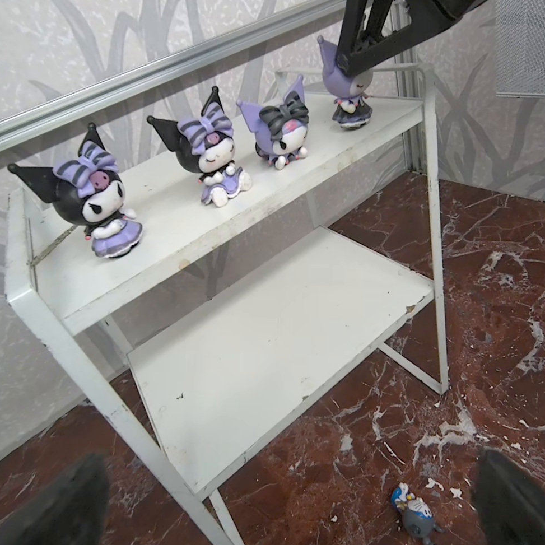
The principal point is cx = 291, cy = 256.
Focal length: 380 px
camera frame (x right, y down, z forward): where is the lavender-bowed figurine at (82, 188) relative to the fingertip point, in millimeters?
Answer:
(-107, -85, 100)
